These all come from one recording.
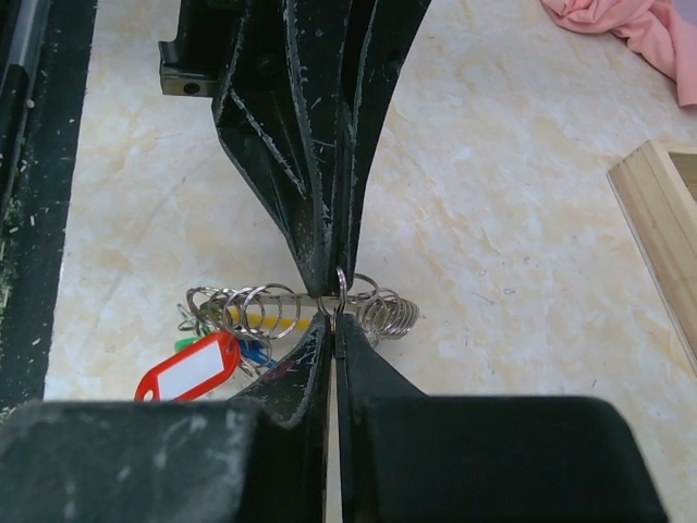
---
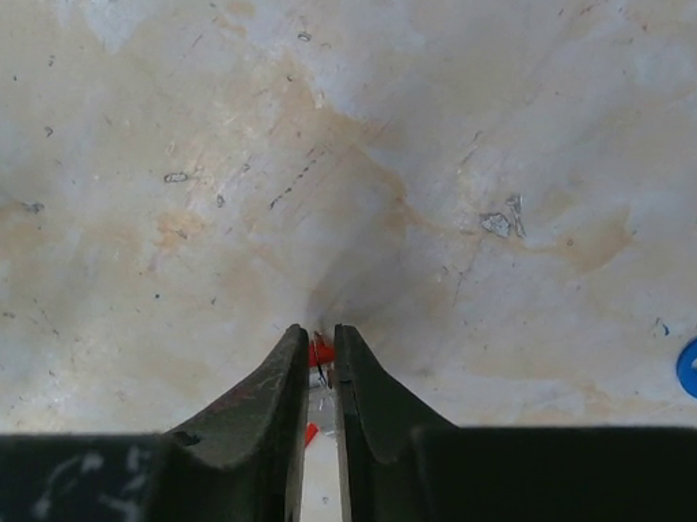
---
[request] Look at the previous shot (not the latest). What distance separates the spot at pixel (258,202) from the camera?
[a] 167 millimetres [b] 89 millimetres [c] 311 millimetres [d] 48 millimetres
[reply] [c] 311 millimetres
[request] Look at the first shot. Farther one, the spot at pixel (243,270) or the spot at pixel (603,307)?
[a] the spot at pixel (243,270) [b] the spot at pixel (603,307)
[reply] [b] the spot at pixel (603,307)
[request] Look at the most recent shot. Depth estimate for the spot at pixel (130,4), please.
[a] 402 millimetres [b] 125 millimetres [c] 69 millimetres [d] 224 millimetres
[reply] [b] 125 millimetres
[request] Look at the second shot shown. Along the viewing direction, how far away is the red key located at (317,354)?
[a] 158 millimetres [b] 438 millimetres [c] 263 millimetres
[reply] [a] 158 millimetres
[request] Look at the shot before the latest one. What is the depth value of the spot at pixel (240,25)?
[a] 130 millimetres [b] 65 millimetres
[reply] [a] 130 millimetres
